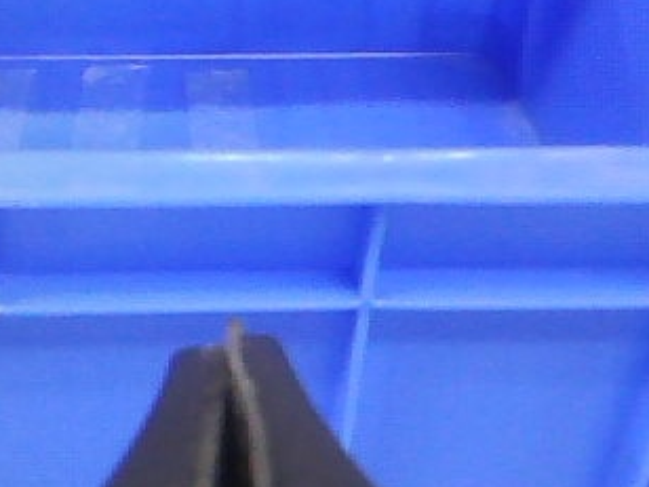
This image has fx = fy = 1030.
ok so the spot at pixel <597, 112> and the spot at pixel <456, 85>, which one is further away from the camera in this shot the spot at pixel <456, 85>
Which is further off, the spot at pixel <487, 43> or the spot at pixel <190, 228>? the spot at pixel <487, 43>
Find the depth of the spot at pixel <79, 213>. 6.4 in
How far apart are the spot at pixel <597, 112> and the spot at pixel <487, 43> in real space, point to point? 4.0 in
